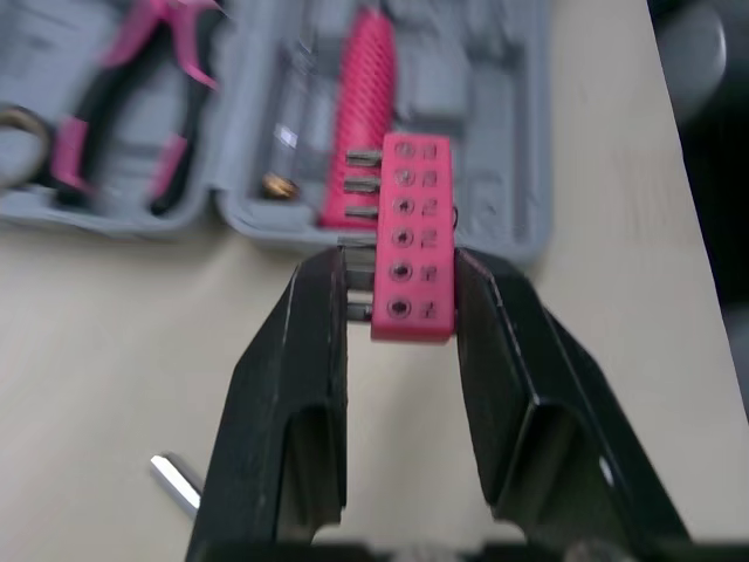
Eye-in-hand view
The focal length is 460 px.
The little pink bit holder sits 0.09 m from the camera.
